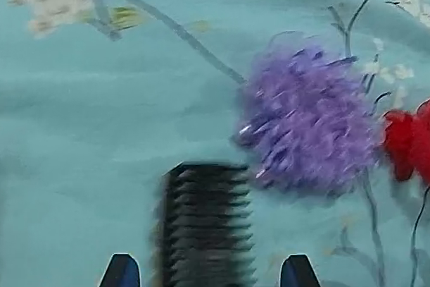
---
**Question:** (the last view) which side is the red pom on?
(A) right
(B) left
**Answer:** A

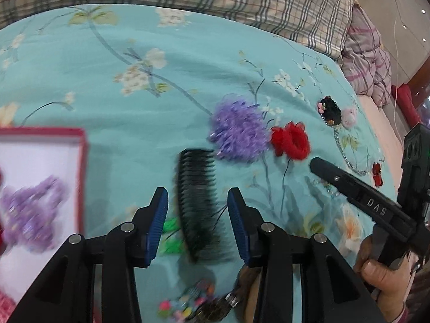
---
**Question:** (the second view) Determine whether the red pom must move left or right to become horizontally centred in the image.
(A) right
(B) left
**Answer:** B

